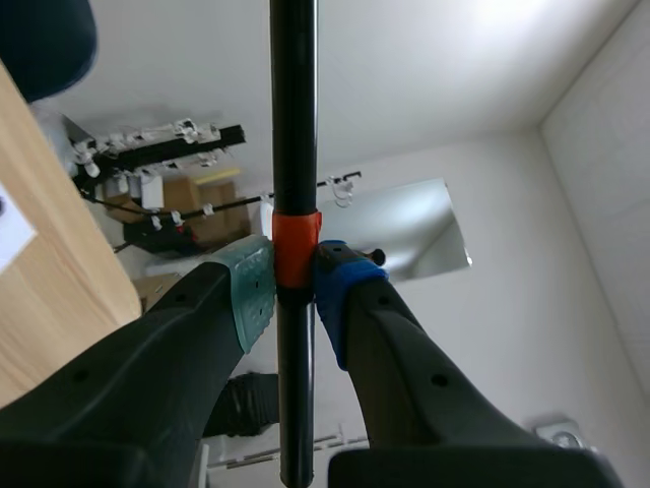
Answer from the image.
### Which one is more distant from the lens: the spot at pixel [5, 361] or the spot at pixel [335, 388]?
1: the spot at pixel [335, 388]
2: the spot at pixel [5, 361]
1: the spot at pixel [335, 388]

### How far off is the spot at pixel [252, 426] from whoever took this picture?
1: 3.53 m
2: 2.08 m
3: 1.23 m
2: 2.08 m

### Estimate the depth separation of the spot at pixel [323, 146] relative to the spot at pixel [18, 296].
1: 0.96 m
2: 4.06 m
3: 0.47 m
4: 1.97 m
4: 1.97 m

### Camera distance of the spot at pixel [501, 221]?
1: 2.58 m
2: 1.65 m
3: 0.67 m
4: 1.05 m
1: 2.58 m

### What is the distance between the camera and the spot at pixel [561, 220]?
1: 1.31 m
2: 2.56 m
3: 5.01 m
2: 2.56 m

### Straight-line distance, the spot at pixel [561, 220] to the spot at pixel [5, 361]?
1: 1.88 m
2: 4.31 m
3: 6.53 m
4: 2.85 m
4: 2.85 m

